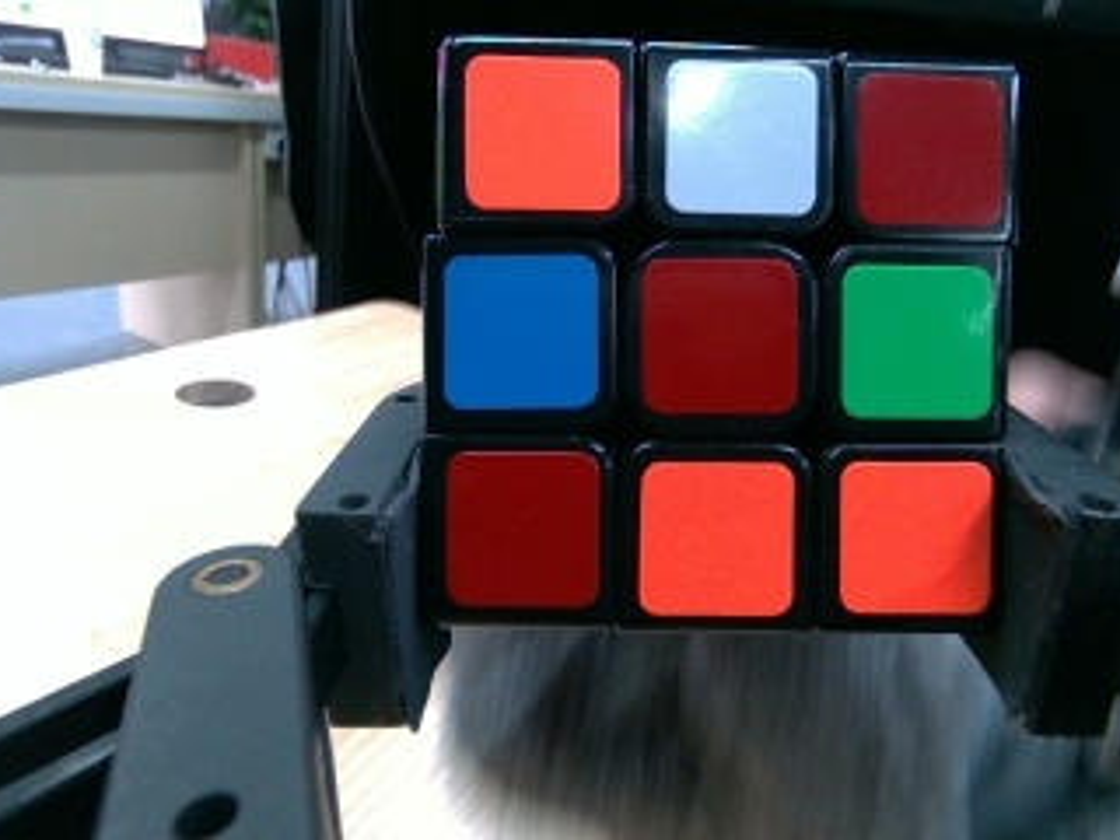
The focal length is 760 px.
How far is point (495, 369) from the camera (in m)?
0.083
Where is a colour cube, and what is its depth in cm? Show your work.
Position in the image: (719, 243)
Edge pixels: (429, 327), (1006, 348)
Size in the image = sqrt((1006 - 429)^2 + (348 - 327)^2) = 577 px
Actual size ≈ 6.3 cm
Depth = focal length * actual size / size in the image = 760 * 6.3 / 577 = 8.3 cm
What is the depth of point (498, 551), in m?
0.084
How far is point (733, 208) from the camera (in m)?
0.081
